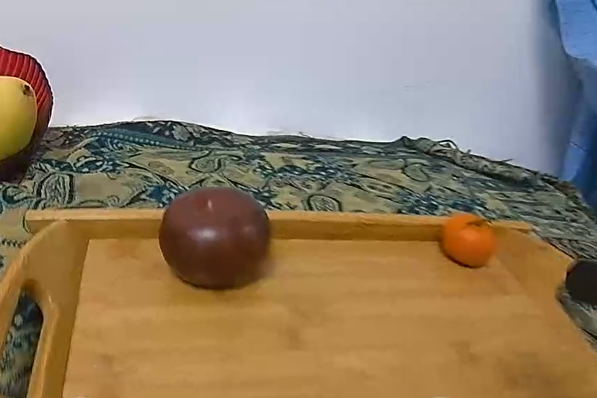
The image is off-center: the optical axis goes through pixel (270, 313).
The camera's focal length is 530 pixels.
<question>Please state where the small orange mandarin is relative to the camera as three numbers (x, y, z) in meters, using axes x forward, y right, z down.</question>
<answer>[0.344, 0.141, -0.025]</answer>
